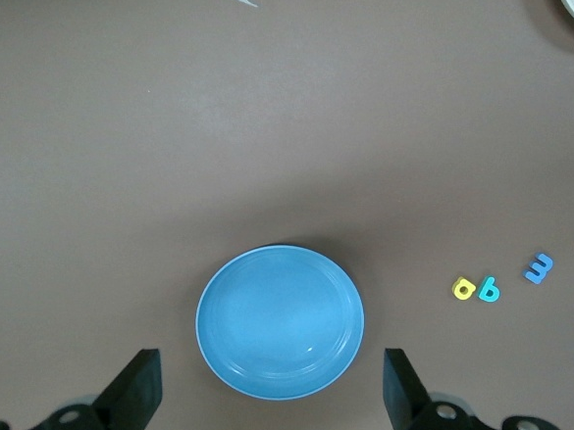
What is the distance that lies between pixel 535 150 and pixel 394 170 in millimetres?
174

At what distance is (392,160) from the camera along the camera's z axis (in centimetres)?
44.1

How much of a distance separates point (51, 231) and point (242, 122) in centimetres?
25.2

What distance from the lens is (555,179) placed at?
0.453m

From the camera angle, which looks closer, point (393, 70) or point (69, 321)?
point (393, 70)

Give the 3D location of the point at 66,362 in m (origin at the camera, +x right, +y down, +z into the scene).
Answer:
(-0.271, 0.182, 0.471)

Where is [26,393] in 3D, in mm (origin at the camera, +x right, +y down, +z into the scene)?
(-321, 221, 476)

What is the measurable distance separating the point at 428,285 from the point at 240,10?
388 mm

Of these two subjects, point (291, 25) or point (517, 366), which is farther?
point (517, 366)

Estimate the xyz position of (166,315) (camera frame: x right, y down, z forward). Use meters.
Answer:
(-0.146, 0.123, 0.465)

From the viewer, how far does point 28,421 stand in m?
0.483

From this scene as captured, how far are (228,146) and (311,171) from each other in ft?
0.325

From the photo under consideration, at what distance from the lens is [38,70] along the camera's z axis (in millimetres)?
406

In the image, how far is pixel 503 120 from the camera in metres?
0.437

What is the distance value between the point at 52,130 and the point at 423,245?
0.445m

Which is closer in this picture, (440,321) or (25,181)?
(25,181)

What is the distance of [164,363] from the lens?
47.6cm

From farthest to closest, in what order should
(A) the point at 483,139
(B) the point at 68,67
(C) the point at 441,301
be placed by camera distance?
(C) the point at 441,301, (A) the point at 483,139, (B) the point at 68,67

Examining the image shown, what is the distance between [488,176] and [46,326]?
0.561m

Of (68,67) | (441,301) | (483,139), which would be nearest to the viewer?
(68,67)

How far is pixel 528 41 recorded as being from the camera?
16.59 inches

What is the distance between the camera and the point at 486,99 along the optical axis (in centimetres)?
43.2

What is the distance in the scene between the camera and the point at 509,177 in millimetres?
450
